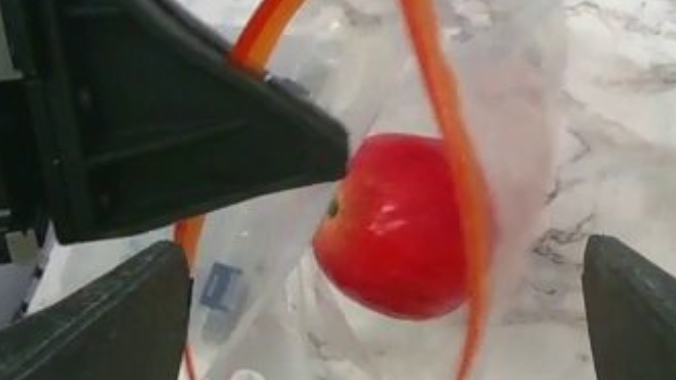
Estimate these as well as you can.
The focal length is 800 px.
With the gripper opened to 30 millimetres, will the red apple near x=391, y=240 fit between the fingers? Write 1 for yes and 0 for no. 0
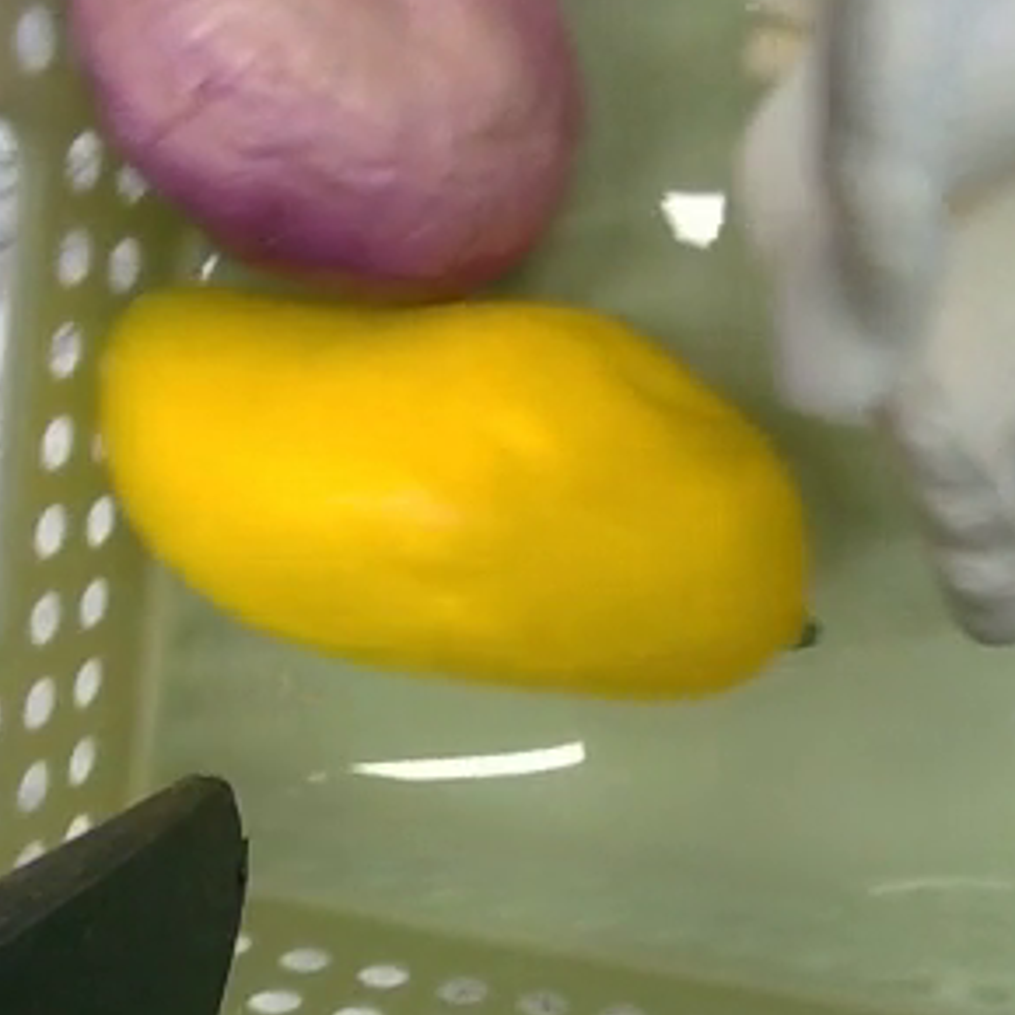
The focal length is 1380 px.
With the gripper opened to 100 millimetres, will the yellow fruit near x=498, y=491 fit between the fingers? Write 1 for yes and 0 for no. 1
